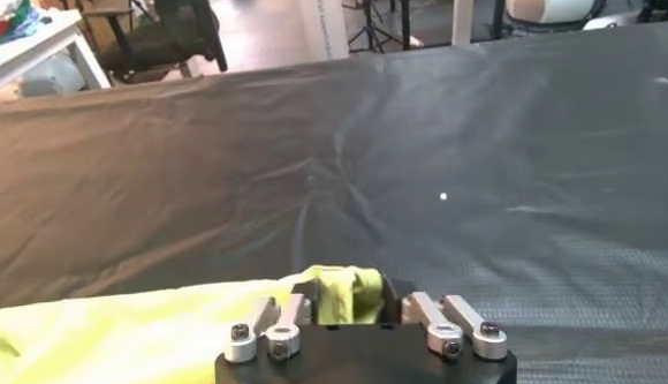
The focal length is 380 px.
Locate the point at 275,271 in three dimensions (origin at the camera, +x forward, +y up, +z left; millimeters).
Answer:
(264, -56, 41)

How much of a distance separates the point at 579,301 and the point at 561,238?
1.88 inches

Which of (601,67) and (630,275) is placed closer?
(630,275)

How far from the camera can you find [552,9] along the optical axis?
2.26 m

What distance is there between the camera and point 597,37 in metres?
0.44

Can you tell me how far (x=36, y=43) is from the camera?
0.94 metres

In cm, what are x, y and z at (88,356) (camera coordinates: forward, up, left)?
(23.9, -10.6, 15.8)

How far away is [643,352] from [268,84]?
441mm

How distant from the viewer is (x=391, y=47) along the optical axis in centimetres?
235.3

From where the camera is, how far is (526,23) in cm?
238.6

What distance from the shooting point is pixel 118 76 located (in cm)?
185.6

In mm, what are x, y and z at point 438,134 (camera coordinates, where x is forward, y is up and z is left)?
(353, 53, -97)

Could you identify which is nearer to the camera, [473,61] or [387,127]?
[387,127]

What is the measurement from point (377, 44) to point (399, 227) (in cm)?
219.1

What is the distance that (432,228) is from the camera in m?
0.27

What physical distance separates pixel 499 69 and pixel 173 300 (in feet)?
1.31

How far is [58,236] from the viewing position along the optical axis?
32.9 centimetres

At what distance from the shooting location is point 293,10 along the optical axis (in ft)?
11.54

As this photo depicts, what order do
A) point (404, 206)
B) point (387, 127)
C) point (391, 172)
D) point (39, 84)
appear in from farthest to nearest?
point (39, 84) → point (387, 127) → point (391, 172) → point (404, 206)

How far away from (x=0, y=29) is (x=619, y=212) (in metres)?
1.23

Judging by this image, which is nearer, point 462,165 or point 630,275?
point 630,275

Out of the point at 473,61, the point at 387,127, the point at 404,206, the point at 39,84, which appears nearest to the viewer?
the point at 404,206

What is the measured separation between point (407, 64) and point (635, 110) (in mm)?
238
